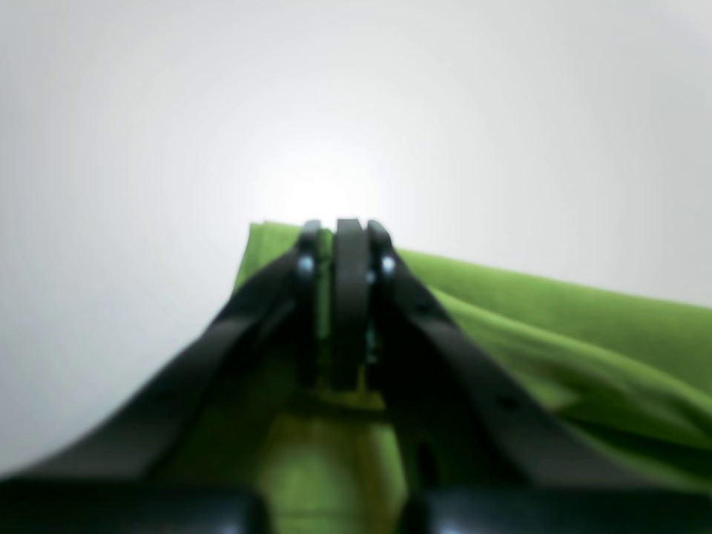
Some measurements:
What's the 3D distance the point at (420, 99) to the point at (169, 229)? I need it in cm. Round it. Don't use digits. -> Twelve centimetres
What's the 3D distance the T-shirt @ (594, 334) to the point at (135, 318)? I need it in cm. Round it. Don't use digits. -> Sixteen centimetres
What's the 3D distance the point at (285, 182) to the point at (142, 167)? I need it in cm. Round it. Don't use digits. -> Six centimetres
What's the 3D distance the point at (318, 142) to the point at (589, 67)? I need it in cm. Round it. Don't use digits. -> Fifteen centimetres
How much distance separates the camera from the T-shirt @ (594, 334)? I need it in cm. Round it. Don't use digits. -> Fifteen centimetres
